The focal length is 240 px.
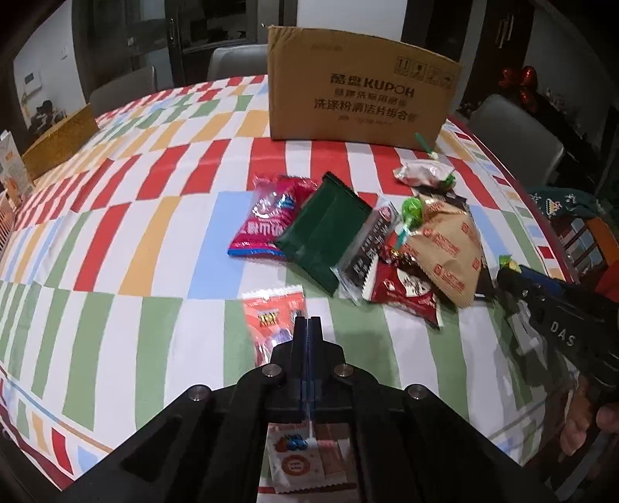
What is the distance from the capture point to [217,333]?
0.14 meters

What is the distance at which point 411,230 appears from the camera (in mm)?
191

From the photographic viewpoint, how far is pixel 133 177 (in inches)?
9.11

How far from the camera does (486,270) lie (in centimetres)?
16.4

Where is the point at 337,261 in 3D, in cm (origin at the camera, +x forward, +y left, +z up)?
(15.8, -2.0, 0.1)

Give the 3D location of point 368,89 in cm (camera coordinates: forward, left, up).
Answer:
(21.3, -7.1, 19.9)

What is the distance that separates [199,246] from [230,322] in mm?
70

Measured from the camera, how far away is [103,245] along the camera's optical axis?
173 millimetres

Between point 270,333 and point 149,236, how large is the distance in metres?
0.14

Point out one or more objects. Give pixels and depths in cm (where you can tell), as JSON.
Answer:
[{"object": "yellow box", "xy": [58, 139]}, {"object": "orange-white sachet", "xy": [306, 451], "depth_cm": 9.5}, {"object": "dark green packet", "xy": [323, 232], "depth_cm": 16.6}, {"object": "tan packet", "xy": [445, 248], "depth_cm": 12.9}, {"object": "cardboard box", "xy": [356, 101], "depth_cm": 22.7}, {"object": "pink packet", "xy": [267, 217], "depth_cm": 16.7}]

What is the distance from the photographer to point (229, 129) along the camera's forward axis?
0.965ft

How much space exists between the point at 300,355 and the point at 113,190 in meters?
0.31

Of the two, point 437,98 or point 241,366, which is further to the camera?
point 437,98

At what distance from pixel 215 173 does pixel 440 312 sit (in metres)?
0.25

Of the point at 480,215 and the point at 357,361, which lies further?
the point at 480,215

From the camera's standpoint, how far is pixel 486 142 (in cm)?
57.7

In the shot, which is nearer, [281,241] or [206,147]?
[281,241]

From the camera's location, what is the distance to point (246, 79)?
49.6cm
